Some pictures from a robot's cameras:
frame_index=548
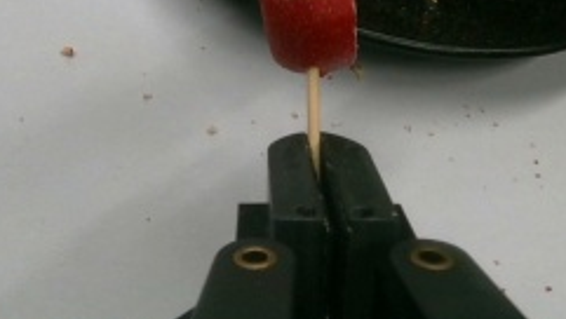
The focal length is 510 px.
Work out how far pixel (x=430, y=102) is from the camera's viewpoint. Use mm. 174 mm
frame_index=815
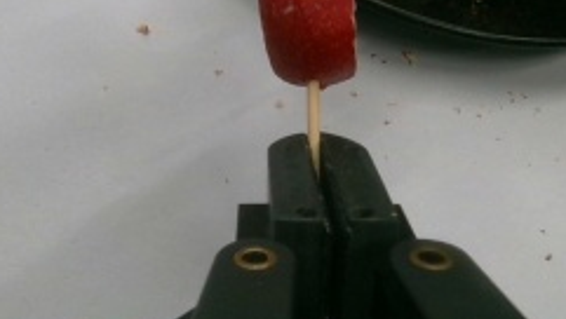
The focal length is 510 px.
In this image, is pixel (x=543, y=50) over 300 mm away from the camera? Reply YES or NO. NO
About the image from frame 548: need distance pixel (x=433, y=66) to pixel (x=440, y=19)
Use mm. 17 mm
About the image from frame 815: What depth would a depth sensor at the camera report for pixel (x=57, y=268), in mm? 127 mm
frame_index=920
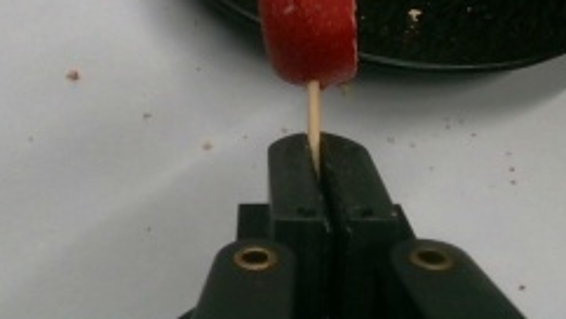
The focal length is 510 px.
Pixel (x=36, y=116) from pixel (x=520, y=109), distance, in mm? 174 mm
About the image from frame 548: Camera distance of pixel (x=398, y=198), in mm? 151 mm
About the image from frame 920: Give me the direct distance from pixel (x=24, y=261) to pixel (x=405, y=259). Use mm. 112 mm
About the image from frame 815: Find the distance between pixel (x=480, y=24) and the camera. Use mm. 175 mm
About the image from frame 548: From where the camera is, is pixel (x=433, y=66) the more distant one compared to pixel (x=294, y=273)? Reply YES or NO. YES
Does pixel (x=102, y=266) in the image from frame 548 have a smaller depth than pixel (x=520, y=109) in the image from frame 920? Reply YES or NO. YES
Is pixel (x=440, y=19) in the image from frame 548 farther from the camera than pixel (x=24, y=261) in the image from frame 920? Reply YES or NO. YES
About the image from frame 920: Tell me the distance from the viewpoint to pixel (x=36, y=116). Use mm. 165 mm
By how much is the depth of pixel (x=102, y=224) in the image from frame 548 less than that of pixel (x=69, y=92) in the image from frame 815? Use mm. 24 mm
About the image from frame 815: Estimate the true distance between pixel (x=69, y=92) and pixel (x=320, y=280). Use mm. 115 mm
